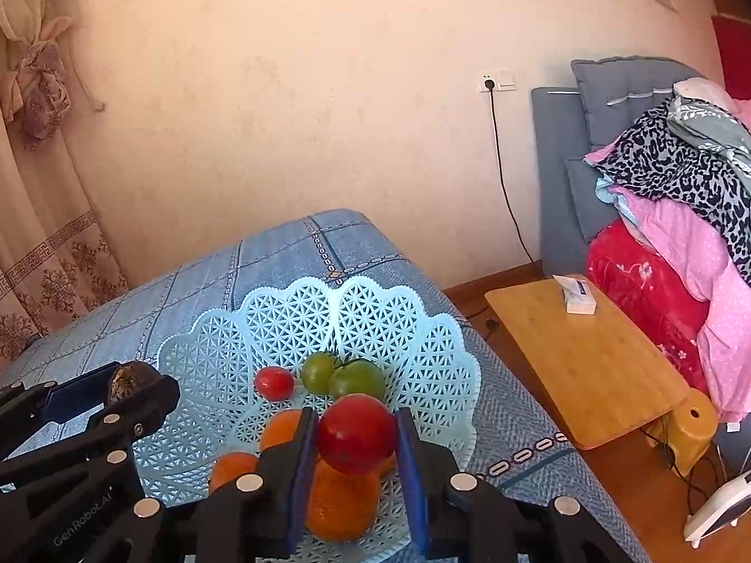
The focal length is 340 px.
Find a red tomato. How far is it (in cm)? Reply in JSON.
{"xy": [358, 431], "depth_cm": 11.1}
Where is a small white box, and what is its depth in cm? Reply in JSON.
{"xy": [578, 293], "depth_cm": 82.9}
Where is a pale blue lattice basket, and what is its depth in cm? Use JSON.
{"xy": [433, 376], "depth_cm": 19.2}
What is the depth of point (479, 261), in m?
1.394
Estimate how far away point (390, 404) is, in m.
0.209
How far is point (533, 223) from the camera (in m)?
1.330
